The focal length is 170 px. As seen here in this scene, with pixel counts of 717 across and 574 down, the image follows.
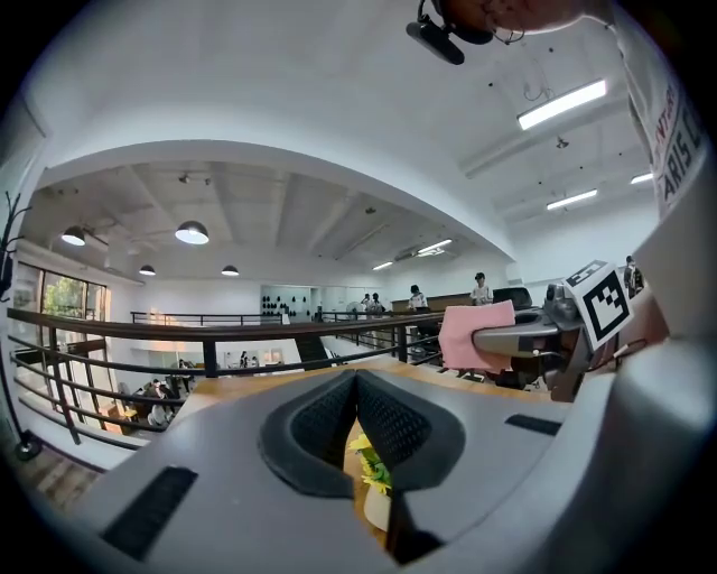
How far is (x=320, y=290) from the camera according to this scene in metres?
5.79

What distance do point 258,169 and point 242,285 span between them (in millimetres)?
3639

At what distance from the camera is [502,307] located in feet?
0.59

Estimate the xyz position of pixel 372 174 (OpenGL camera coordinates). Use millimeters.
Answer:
(141, 924, -1225)

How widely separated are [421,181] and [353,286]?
4437 mm

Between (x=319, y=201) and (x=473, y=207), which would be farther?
(x=319, y=201)

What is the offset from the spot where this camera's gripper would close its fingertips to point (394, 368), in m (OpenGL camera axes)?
(0.192, -0.354, -0.683)

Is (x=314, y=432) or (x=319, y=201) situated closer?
(x=314, y=432)

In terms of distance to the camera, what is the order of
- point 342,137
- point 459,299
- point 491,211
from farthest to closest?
point 459,299 → point 491,211 → point 342,137

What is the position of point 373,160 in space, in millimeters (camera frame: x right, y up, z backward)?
(163, 1118, -1284)

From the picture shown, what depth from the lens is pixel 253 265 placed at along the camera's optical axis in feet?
15.87

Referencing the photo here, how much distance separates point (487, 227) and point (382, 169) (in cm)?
256.4

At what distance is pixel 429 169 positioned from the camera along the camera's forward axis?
182.7 cm

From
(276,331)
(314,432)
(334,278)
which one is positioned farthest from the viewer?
(334,278)

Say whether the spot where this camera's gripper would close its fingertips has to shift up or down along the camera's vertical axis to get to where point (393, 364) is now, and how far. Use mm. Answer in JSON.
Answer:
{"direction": "down", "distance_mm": 358}

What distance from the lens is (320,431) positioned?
6.7 cm

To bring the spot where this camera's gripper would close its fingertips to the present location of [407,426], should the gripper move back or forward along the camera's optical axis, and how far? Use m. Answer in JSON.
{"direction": "back", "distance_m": 0.049}

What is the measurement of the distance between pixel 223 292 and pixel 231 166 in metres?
3.75

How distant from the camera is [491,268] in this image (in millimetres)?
3980

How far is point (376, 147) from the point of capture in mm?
1372

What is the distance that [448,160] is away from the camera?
2224 mm

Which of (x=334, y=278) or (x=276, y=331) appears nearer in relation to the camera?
(x=276, y=331)

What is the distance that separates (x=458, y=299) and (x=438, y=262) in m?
1.35

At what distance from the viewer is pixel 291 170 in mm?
1062

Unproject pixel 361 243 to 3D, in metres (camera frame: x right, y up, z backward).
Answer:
(0.190, 1.368, -5.186)

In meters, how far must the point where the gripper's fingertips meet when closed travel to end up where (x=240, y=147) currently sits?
1.37

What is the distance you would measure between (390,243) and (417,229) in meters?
1.09
